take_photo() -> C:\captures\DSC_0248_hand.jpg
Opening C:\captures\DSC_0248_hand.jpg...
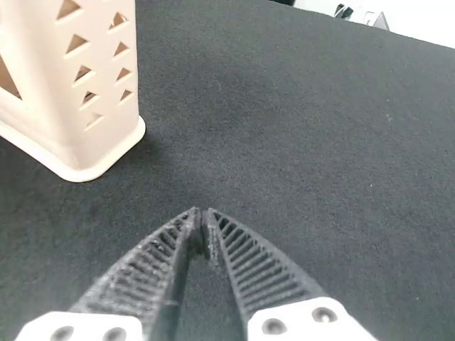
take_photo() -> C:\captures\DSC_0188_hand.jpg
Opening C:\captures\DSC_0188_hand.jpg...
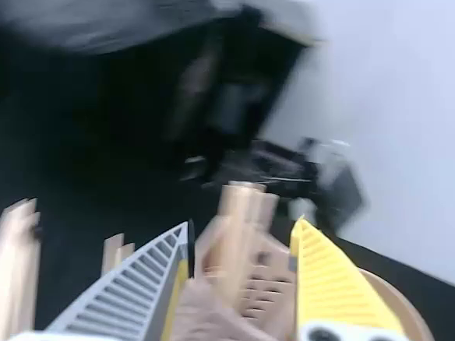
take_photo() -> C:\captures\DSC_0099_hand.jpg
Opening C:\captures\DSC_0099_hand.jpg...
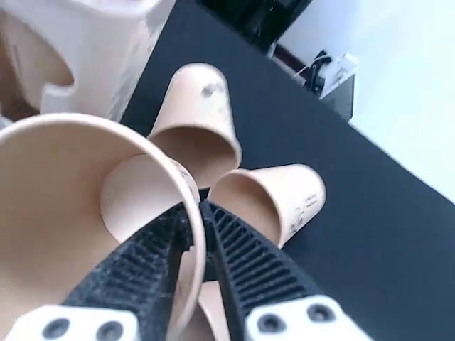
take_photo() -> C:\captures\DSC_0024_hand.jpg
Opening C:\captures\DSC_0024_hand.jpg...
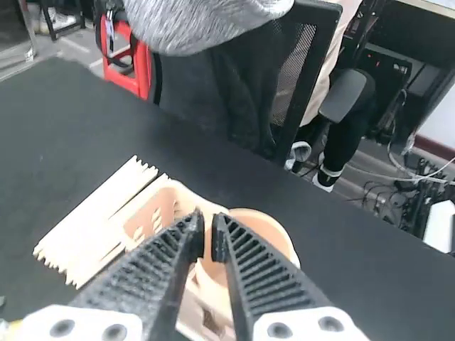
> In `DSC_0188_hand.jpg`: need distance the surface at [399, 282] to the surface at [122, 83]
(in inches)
19.6
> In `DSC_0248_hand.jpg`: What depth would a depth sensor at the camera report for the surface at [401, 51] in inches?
13.7
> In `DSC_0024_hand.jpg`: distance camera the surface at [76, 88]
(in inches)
25.5
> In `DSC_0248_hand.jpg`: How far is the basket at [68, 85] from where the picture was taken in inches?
5.8
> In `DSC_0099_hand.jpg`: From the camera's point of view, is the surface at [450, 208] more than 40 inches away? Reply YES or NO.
NO.
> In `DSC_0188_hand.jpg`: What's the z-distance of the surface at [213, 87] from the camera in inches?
24.9
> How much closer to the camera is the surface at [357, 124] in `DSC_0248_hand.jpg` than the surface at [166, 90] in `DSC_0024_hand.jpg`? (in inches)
21.6
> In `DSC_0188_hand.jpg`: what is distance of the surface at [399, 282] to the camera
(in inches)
20.0
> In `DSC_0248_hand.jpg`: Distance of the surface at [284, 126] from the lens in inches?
10.2
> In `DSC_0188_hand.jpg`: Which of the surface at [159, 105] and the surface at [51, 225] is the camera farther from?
surface at [159, 105]
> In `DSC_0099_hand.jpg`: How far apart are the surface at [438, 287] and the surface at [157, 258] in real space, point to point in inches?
14.8
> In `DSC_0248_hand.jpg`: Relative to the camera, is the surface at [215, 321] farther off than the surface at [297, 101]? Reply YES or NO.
NO.
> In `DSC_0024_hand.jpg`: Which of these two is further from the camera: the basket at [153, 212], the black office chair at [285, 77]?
black office chair
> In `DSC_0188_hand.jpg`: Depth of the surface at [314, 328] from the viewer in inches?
3.0
